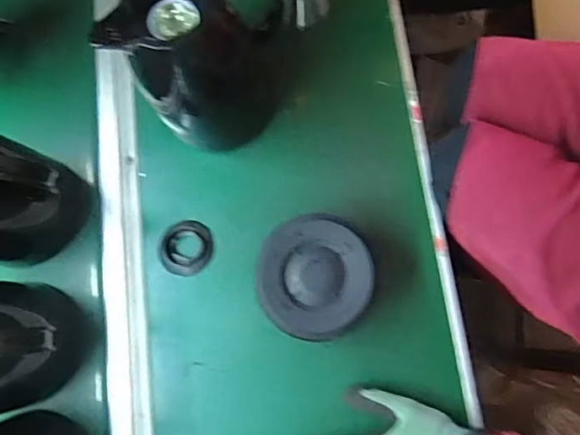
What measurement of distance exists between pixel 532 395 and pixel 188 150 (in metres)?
1.14

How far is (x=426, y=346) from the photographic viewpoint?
0.56 metres

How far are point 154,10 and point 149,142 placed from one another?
209mm

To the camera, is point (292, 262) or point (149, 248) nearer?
point (292, 262)

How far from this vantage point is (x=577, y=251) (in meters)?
0.48

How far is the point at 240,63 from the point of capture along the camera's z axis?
0.53 metres

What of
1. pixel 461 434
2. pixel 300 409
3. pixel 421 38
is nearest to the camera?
pixel 461 434

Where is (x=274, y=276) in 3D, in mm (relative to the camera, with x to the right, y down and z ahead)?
(-15, 60, 517)

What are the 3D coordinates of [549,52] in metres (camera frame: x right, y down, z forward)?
(0.291, -0.185, 0.532)

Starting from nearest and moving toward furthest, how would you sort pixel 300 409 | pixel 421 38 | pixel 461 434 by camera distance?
pixel 461 434, pixel 300 409, pixel 421 38

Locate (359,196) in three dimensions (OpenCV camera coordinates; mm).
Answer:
(84, -25, 599)

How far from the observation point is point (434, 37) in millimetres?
1558

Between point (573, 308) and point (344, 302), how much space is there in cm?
24.0

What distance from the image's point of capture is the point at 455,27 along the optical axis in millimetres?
1528

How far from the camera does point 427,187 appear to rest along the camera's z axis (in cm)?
57.9

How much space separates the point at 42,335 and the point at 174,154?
0.25m

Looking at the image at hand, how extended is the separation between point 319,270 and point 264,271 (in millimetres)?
56

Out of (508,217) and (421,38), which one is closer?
(508,217)

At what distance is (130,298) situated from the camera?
588 millimetres

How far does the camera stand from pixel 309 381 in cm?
56.1

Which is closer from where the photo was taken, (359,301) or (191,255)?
(359,301)

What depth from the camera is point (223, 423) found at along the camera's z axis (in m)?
0.55

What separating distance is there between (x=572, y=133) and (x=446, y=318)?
0.25 metres
